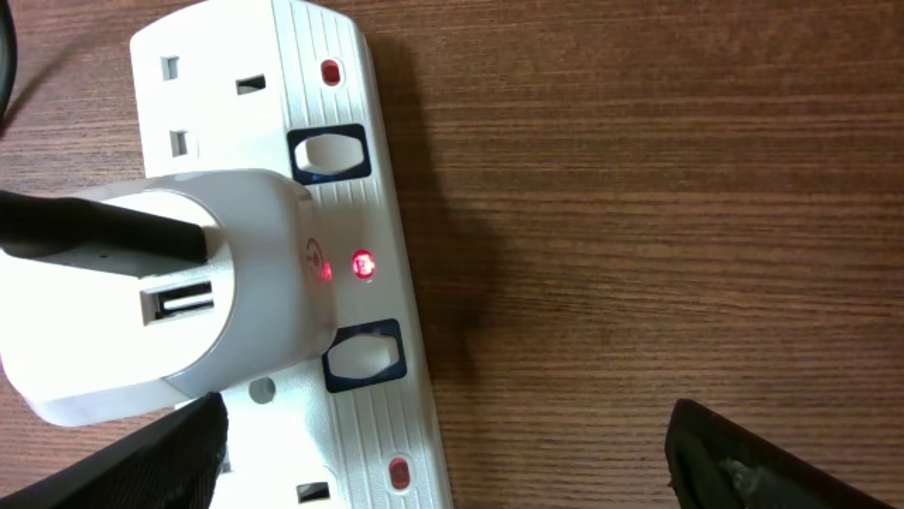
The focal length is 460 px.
Query: With 1.9 centimetres more along my pointing direction, would I still be short of the small red light located at x=362, y=260?
Result: Yes
Query: I'm trying to aim at the white adapter located at x=123, y=344 — tell me the sideways and up/down shift. [centimetres] Answer in a sentence.
Result: I'd say 6.2 centimetres left and 1.9 centimetres up.
Query: Relative to the gripper's current aim, how far over and up or down is the small red light located at x=362, y=260? [centimetres] Tell me briefly.
Result: 2.2 centimetres left and 1.9 centimetres up, roughly.
